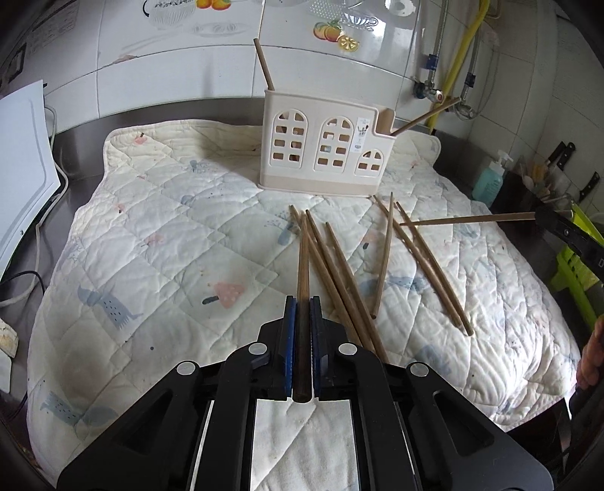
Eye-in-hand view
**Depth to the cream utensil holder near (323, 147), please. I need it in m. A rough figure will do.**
0.29 metres.

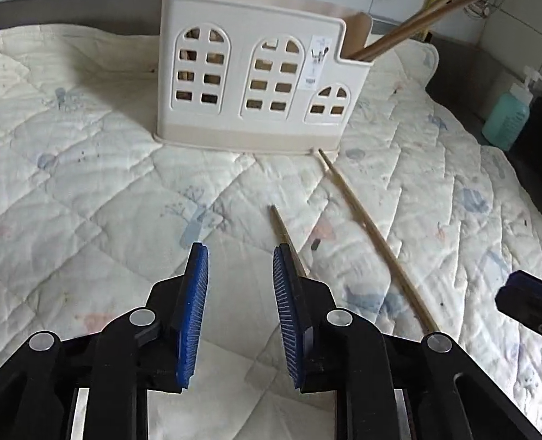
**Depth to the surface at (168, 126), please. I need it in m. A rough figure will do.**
0.29 metres.

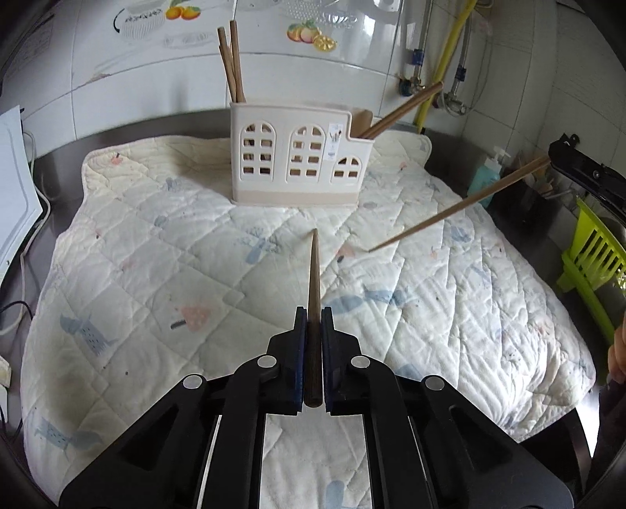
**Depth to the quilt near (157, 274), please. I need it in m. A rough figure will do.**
0.21 metres.

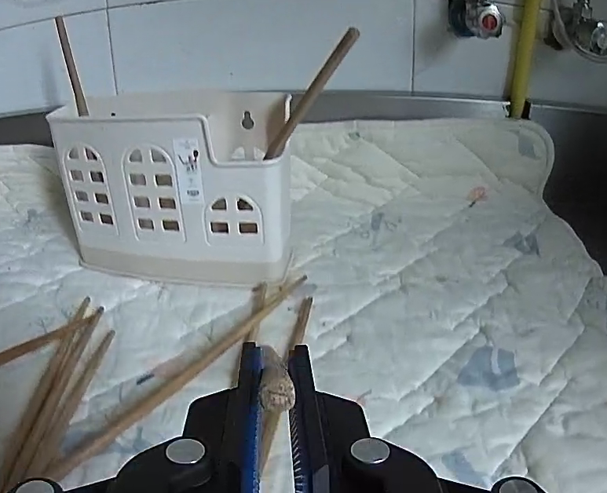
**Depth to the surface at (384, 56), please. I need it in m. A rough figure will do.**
0.49 metres.

